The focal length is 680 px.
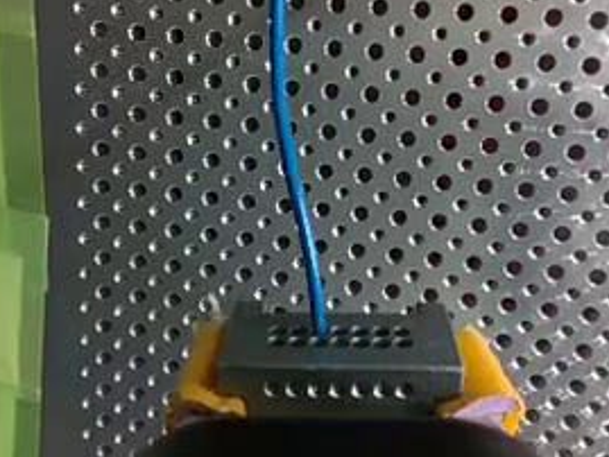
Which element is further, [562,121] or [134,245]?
[134,245]

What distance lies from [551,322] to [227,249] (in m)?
0.174

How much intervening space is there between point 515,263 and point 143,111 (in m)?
0.208

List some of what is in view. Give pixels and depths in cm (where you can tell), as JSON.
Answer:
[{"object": "perforated table", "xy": [582, 184], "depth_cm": 32.7}, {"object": "connector", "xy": [340, 342], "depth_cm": 11.6}, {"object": "blue cable", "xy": [295, 161]}]

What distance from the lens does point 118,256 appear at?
0.380 metres

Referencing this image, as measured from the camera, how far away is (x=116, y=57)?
1.165 ft

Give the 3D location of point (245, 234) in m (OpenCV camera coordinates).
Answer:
(-0.032, 0.003, 0.369)

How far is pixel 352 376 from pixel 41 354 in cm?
33.8

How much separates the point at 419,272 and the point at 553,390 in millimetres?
94

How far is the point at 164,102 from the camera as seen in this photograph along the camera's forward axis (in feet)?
1.166

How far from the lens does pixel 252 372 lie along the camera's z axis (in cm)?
11.2

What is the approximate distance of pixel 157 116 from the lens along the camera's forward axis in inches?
14.09

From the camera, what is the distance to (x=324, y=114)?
1.121 feet

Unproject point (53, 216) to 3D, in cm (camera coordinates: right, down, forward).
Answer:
(-13.8, -0.7, 38.2)

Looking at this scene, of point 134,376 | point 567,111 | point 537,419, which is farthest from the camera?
point 134,376

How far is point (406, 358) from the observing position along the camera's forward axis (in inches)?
4.37

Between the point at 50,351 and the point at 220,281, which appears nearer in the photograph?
the point at 220,281

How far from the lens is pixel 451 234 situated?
34.4 centimetres
